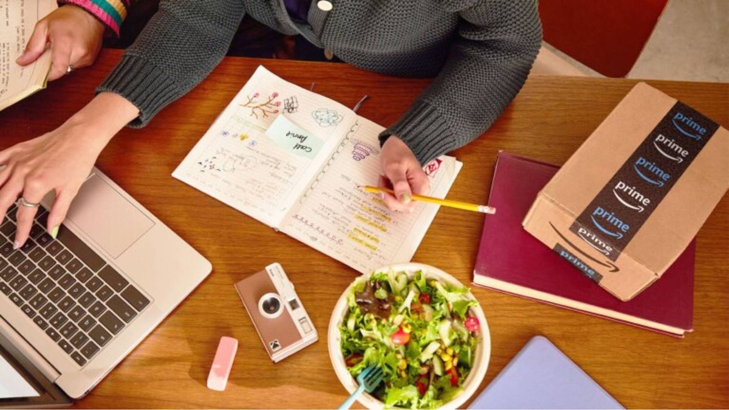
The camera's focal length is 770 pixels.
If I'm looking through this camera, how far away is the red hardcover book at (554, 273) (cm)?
89.8 cm
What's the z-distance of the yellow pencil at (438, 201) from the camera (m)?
0.898 m
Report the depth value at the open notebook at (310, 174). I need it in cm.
97.6 cm
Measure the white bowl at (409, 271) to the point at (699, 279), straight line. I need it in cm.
34.4 cm
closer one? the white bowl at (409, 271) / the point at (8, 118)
the white bowl at (409, 271)
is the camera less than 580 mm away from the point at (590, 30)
no
